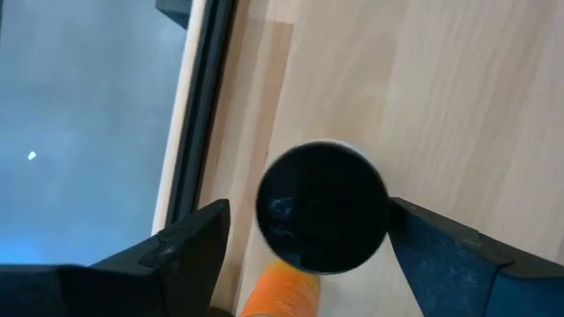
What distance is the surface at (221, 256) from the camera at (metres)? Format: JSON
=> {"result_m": 0.086}
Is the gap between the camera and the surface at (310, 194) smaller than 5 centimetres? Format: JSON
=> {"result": false}
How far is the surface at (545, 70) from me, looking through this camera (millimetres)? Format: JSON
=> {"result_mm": 171}
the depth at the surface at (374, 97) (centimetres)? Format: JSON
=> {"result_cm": 19.1}
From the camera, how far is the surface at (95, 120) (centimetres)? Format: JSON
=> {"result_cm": 118.9}
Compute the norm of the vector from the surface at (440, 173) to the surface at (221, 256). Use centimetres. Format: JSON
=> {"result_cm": 15.9}
